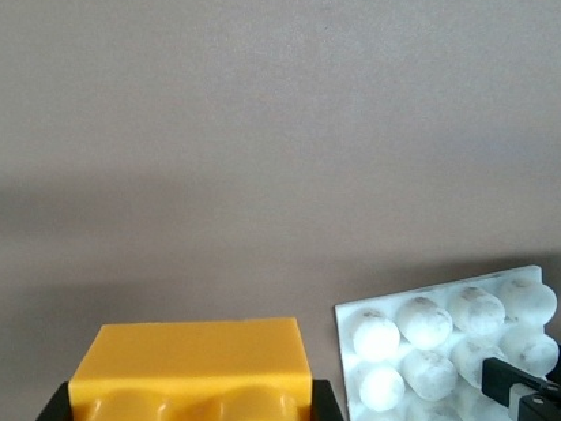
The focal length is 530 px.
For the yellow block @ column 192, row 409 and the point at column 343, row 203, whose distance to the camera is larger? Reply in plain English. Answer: Measured from the camera, the farther of the yellow block @ column 192, row 409 and the point at column 343, row 203 is the point at column 343, row 203.
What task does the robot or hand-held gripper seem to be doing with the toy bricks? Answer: Picking up or placing bricks
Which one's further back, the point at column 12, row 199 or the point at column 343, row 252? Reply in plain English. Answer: Ranking the point at column 12, row 199 and the point at column 343, row 252 by depth, the farther comes out as the point at column 343, row 252.
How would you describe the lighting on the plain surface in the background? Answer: Dim, with soft shadows
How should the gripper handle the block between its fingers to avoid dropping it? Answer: Keep a firm, even grip on its opposite sides and move it steadily.
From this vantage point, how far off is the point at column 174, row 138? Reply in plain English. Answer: The point at column 174, row 138 is at a depth of 27.5cm.
